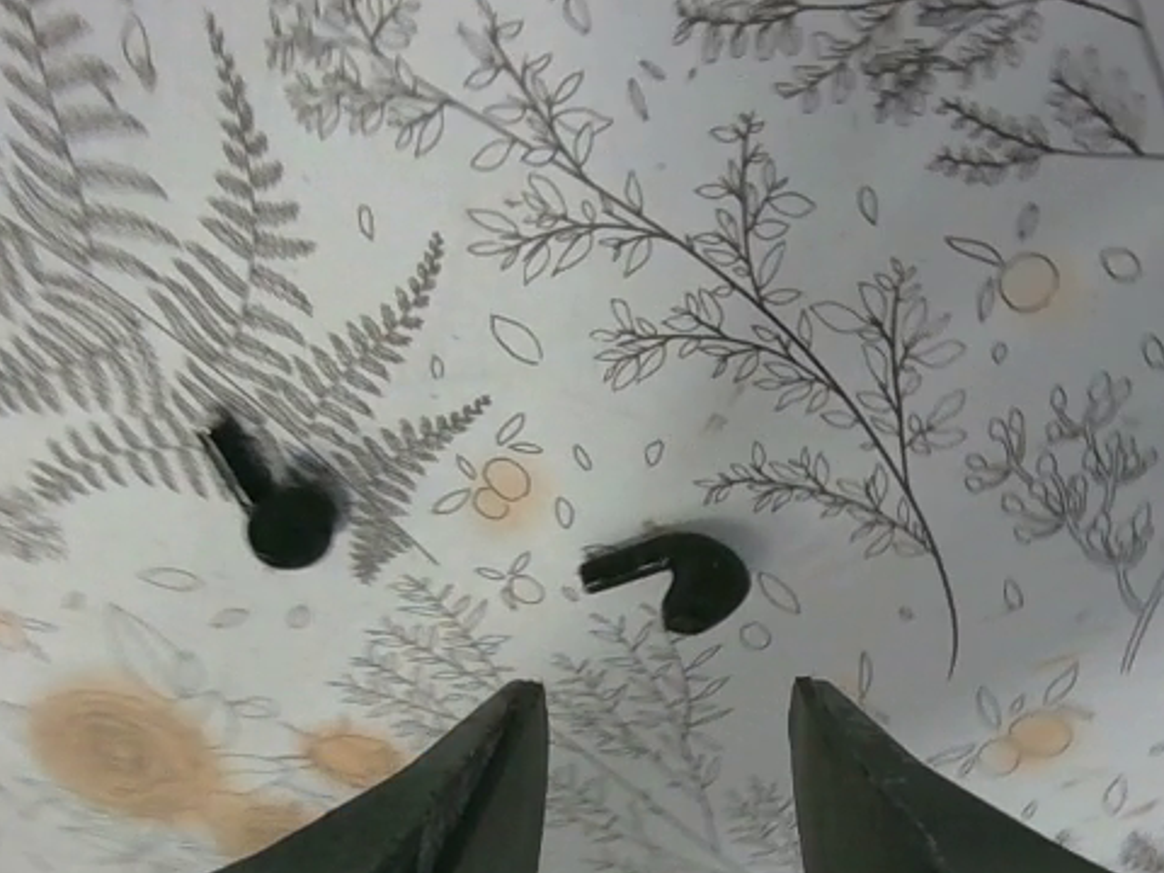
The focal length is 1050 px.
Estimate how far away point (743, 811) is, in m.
0.231
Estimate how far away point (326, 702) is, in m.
0.225
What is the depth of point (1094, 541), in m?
0.186
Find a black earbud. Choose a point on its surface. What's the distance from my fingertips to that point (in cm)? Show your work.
Where the fingertips would meet: at (666, 701), depth ≈ 14.9 cm
Black earbud: at (709, 573), depth ≈ 19.4 cm
Ahead = object depth - fingertip depth = 19.4 - 14.9 = 4.5 cm
Right of the fingertips ≈ 0.8 cm
Down from the fingertips ≈ -1.8 cm
Straight-line distance = √(ahead² + right² + down²) = √(4.5² + 0.8² + (-1.8)²) = 4.9 cm
